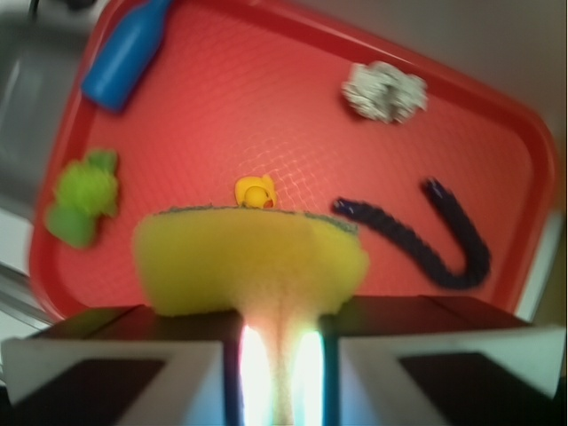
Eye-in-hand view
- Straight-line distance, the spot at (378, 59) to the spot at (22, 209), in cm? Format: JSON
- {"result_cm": 32.4}
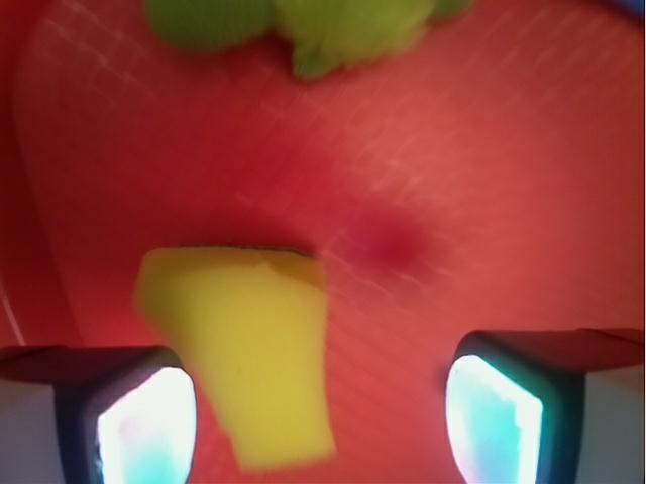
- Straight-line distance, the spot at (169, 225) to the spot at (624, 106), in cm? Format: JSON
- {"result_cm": 16.3}
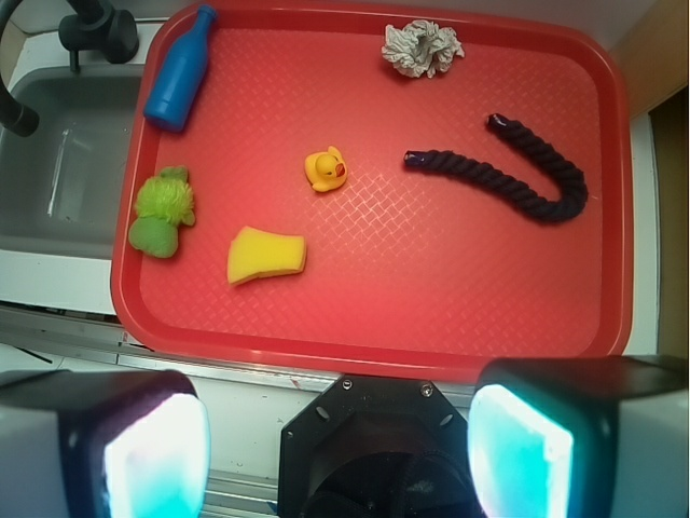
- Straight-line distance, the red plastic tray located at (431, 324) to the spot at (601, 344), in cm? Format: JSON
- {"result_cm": 14.2}
